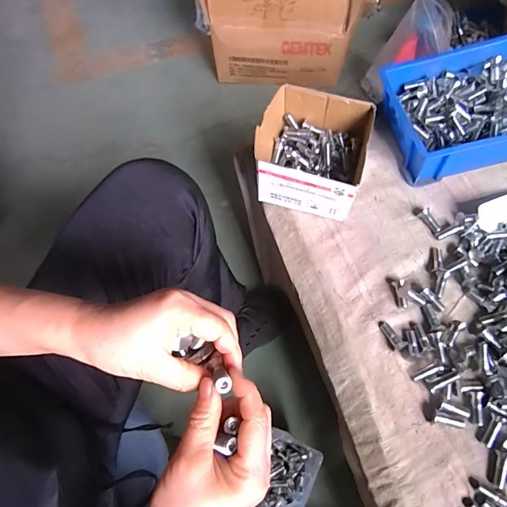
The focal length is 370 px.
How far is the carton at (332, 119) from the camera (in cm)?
51.2
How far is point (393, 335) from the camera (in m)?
0.438
